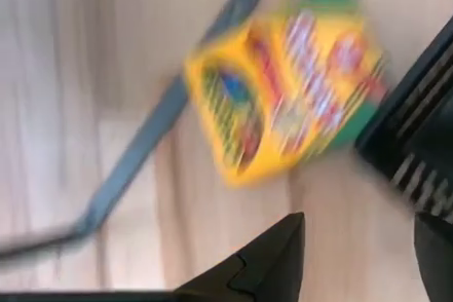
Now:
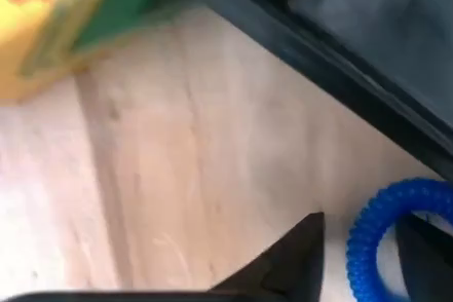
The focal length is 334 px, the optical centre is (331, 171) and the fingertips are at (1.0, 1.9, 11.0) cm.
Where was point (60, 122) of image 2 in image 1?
[275, 192]
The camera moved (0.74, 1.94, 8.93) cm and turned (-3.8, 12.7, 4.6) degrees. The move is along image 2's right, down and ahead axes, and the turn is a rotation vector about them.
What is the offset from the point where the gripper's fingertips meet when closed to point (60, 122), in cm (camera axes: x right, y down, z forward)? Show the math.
Same point in image 1: (275, 192)
Lens distortion: small
Corrected for the turn = (275, 192) rotated by (3.8, -12.7, -4.6) degrees = (196, 178)
Parallax in x = 196 - 60 = 136 px
Pixels from centre = 196 - 331 = -135 px
Depth = (focal length * move right - pixels from centre * move ahead) / parallax = (334 * 0.74 - (-135) * 8.93) / 136 = (247.16 - (-1205.55)) / 136 = 1452.71 / 136 = 10.7 cm
Right of the camera = (x - centre x) * depth / focal length = (60 - 331) * 10.7 / 334 = -8.7 cm
Down from the camera = (y - centre y) * depth / focal length = (122 - 171) * 10.7 / 334 = -1.6 cm
Offset = (right, down, depth) - fingertips = (-8.7, -1.6, 10.7) - (1.0, 1.9, 11.0) = (-9.7, -3.5, -0.3) cm
Is that point where the fingertips would close? no
